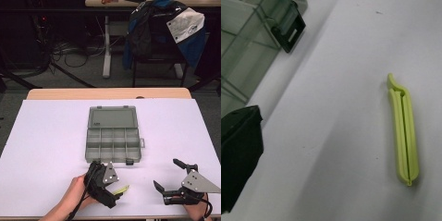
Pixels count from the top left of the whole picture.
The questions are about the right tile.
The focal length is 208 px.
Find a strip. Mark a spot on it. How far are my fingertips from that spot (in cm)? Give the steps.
Where the fingertips would meet: at (357, 117), depth ≈ 11.2 cm
Strip: at (403, 133), depth ≈ 11.7 cm
Forward = object depth - fingertip depth = 11.7 - 11.2 = 0.5 cm
Right of the fingertips ≈ 2.6 cm
Down from the fingertips ≈ 0.9 cm
Total distance = √(forward² + right² + down²) = √(0.5² + 2.6² + 0.9²) = 2.8 cm
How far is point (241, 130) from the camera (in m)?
0.077
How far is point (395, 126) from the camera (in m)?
0.119
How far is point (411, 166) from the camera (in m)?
0.110
